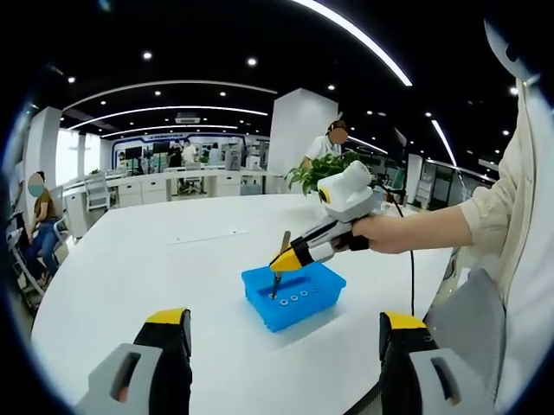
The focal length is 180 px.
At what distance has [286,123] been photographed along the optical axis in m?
3.048

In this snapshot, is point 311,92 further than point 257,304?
Yes

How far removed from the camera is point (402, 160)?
5.752ft

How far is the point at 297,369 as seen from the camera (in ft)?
0.635

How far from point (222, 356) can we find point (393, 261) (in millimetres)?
535

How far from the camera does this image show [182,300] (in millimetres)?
287

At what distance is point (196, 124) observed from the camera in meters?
4.661

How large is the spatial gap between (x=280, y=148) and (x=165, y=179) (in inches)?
84.42

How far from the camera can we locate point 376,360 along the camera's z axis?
199 mm

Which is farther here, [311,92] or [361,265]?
[311,92]

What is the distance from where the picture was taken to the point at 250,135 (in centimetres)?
524.9

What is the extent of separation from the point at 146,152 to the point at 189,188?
1849 millimetres

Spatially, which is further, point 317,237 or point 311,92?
point 311,92

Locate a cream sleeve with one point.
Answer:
[502,199]

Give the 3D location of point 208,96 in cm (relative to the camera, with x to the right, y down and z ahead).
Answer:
(-197.9, -320.9, 342.9)

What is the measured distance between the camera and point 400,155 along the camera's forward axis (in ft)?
5.705

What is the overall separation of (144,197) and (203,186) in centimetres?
256.8

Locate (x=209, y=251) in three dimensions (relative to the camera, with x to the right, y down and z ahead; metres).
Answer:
(-0.220, 0.077, 0.477)
